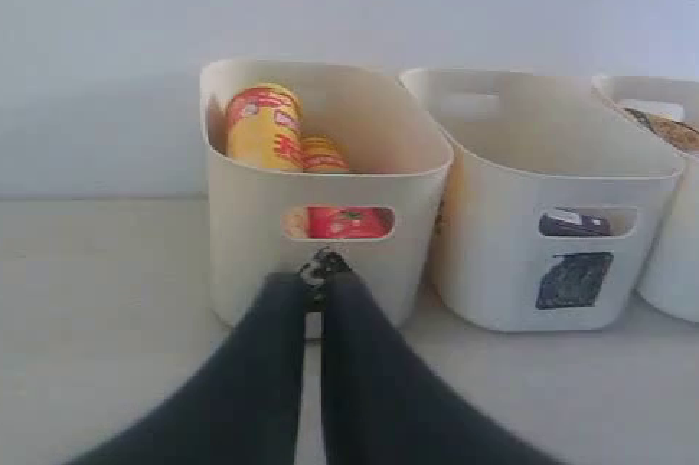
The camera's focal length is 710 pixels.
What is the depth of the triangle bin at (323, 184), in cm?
49.8
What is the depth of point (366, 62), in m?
0.702
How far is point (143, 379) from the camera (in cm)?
48.7
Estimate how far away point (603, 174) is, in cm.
63.8
